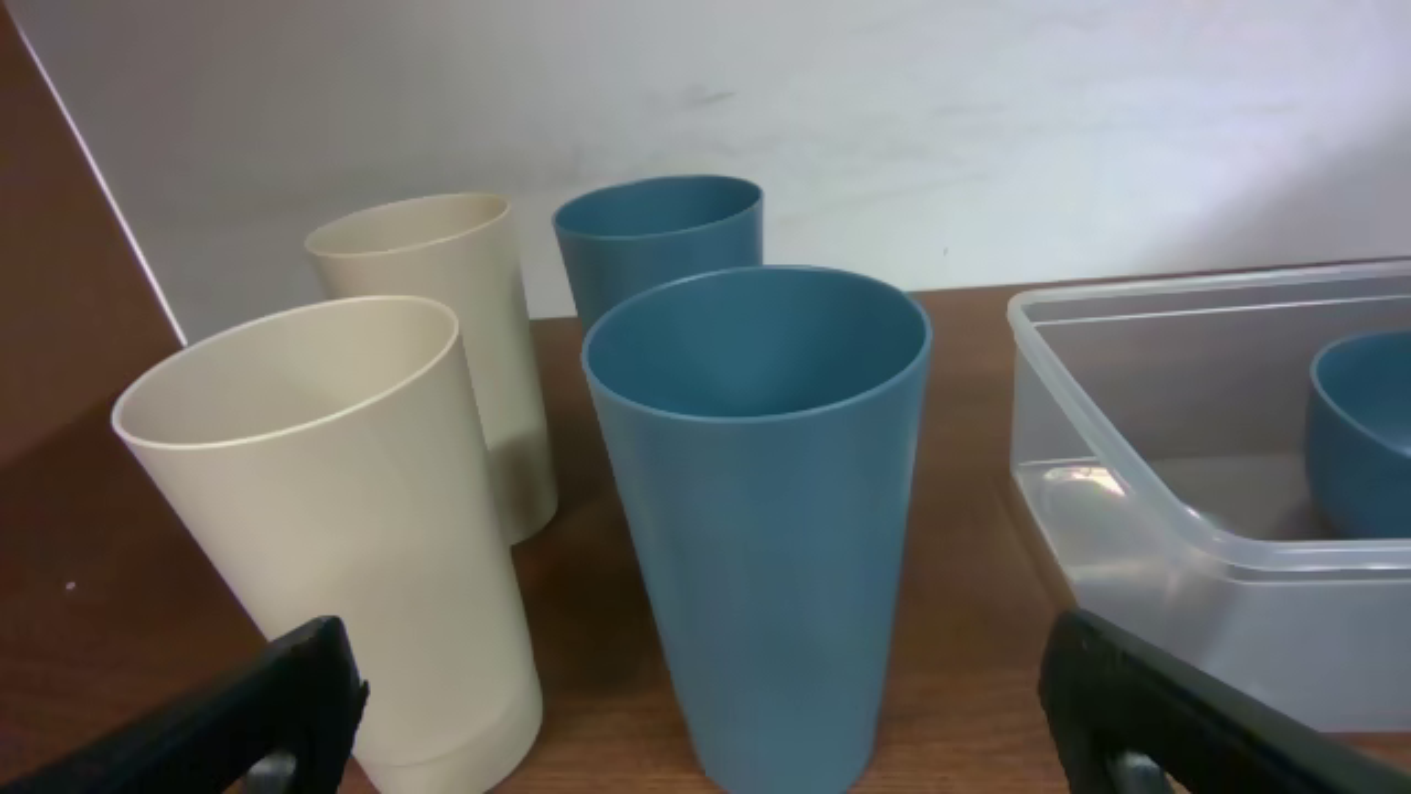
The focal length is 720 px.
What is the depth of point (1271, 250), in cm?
58.6
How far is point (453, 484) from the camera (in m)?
0.207
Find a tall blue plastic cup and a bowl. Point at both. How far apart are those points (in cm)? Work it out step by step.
Tall blue plastic cup: at (757, 362), depth ~ 24.1 cm
Bowl: at (1359, 395), depth ~ 30.7 cm
Gap in the image plane ~ 26.6 cm
Depth gap = 30.7 - 24.1 = 6.6 cm
Straight-line distance = sqrt(gap in the image plane**2 + depth gap**2) = sqrt(26.6**2 + 6.6**2) = 27.4 cm
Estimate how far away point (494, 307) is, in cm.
31.7
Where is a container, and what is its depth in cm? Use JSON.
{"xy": [1198, 550], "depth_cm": 21.1}
